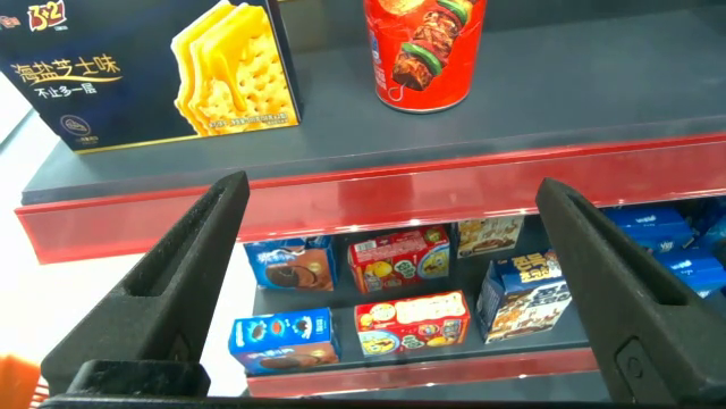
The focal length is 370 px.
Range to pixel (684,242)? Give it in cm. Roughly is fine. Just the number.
49
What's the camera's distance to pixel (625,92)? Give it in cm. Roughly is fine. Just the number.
24
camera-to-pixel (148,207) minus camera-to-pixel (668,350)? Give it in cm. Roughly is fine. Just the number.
16
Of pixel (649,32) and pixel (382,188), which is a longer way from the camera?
pixel (649,32)
